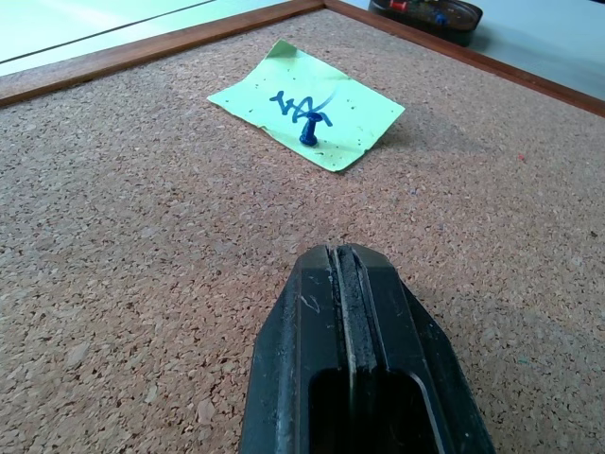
Operator: hey which is further back, the blue pushpin at 310,129 or point 508,437
Robot: the blue pushpin at 310,129
Operator: How far off is point 346,135 from whoever took this picture in meters?
Robot: 0.163 metres
Operator: Is point 173,427 or is point 112,55 the farther one from the camera?
Robot: point 112,55
